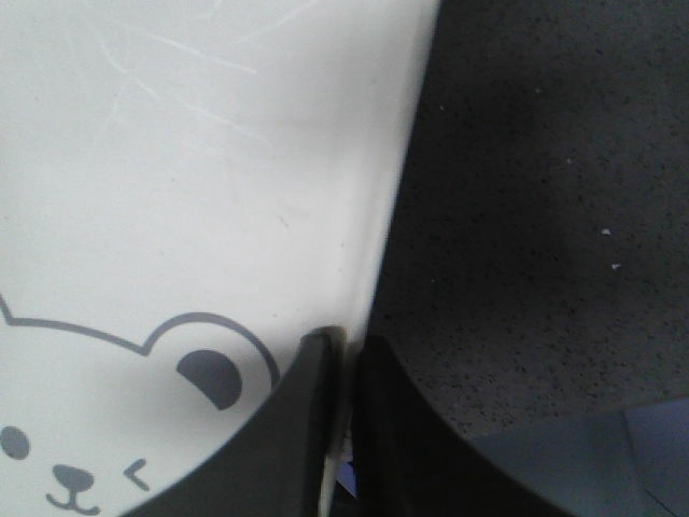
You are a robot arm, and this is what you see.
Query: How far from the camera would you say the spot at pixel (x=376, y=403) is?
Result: 0.086 m
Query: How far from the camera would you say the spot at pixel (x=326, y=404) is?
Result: 0.086 m
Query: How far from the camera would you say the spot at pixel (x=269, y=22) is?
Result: 0.106 m
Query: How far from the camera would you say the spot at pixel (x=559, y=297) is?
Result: 0.274 m
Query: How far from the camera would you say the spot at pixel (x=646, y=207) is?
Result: 0.277 m
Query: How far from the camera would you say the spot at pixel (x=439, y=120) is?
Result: 0.291 m
